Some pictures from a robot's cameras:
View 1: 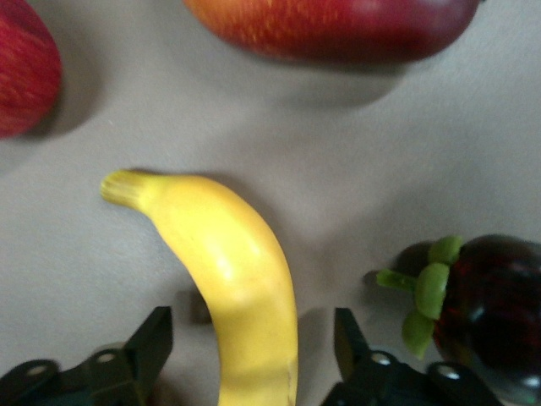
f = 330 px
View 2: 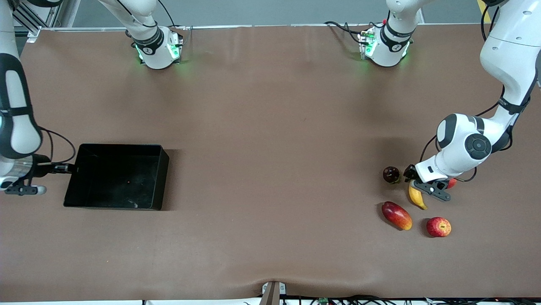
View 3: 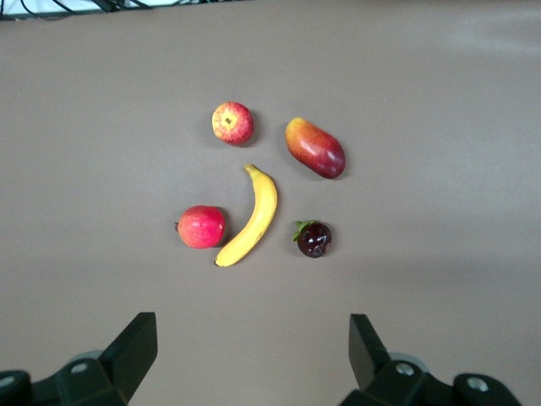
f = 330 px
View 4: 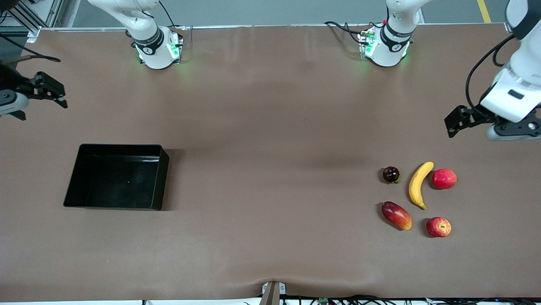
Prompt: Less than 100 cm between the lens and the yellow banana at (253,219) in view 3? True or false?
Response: true

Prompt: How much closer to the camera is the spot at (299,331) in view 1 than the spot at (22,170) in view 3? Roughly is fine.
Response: 49 cm

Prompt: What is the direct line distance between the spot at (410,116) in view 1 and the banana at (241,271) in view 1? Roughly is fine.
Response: ~11 cm

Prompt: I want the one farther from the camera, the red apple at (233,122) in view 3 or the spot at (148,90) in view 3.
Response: the spot at (148,90) in view 3

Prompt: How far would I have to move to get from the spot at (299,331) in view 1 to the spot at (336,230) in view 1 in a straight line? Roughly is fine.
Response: ~5 cm

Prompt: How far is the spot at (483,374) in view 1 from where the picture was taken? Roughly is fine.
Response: ~12 cm

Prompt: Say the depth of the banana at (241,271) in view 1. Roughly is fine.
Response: ~13 cm

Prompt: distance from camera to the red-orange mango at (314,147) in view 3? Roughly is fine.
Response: ~53 cm

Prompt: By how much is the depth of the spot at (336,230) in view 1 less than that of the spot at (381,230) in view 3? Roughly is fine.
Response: 41 cm

